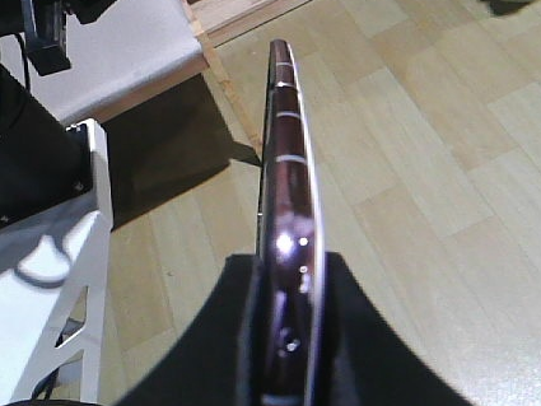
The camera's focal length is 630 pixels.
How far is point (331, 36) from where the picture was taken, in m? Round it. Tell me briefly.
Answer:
Approximately 1.7 m.
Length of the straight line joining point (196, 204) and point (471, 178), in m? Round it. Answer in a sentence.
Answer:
I get 0.6 m.
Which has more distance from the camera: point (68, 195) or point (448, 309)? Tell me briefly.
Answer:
Looks like point (448, 309).
